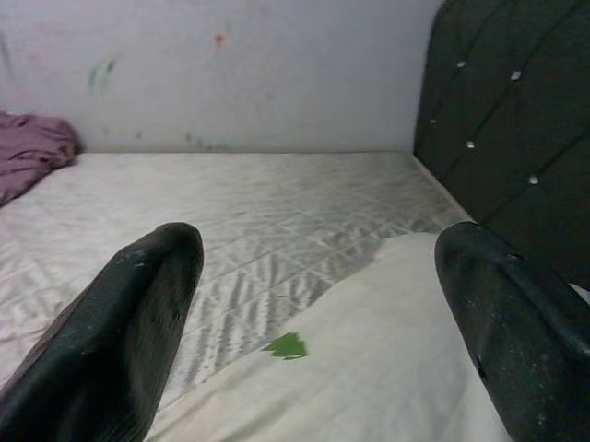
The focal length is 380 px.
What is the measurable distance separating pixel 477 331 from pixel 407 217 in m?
0.904

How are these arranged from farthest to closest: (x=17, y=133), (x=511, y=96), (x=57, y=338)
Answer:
(x=17, y=133) → (x=511, y=96) → (x=57, y=338)

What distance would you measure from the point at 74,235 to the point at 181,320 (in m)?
0.935

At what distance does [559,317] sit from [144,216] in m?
0.994

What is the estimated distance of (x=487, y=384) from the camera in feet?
0.259

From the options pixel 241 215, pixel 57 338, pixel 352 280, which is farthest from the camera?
pixel 241 215

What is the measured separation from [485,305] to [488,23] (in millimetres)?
1011

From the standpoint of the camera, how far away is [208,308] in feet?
2.182

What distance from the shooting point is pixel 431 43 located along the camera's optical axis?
1189mm

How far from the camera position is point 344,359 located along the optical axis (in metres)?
0.376

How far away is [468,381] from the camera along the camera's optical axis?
0.345 m

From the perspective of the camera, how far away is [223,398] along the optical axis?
36.0cm

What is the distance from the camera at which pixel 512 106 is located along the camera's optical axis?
77.5cm

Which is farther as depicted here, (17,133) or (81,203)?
(17,133)

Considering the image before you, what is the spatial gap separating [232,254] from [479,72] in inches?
28.84

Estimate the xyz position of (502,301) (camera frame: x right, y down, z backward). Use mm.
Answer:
(40, 16, -72)

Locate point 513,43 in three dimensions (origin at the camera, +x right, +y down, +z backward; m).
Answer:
(0.450, -0.370, -0.774)

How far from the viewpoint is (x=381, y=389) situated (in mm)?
341

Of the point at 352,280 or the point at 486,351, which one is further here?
the point at 352,280

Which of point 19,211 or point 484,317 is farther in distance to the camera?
point 19,211

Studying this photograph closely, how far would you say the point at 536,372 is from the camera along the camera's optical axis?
63 millimetres

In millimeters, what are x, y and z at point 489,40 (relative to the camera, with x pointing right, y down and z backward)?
(446, -417, -859)

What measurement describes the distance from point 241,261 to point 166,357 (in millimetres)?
717
